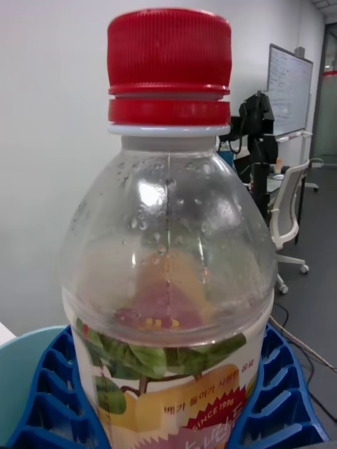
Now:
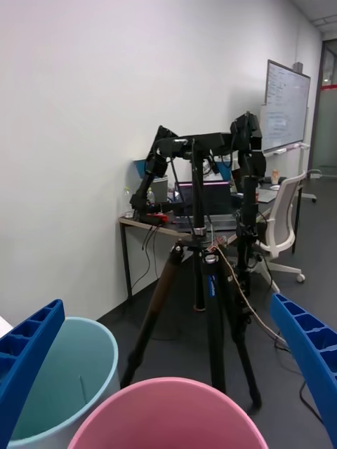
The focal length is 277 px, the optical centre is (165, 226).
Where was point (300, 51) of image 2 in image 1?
[302, 35]
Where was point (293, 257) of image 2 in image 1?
[298, 248]
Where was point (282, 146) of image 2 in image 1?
[284, 134]
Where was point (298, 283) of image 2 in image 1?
[302, 274]
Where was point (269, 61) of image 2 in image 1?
[271, 45]
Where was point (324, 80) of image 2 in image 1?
[326, 66]
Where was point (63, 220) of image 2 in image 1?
[61, 214]
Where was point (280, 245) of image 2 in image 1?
[284, 236]
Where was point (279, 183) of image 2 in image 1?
[282, 172]
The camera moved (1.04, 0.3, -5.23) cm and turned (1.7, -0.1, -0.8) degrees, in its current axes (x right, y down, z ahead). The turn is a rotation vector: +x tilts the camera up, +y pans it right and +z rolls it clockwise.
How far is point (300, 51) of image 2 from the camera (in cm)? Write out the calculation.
Match in image 1: (302, 35)
Lens distortion: too large to triangulate
Estimated depth ≈ 431.3 cm
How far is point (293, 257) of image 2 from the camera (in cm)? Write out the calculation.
Match in image 1: (298, 248)
Lens distortion: small
Corrected for the turn = (298, 248) rotated by (-1.7, 0.1, 0.8) degrees = (299, 258)
Parallax in x = 299 - 293 = 6 px, too small to triangulate
Estimated depth ≈ 268.7 cm
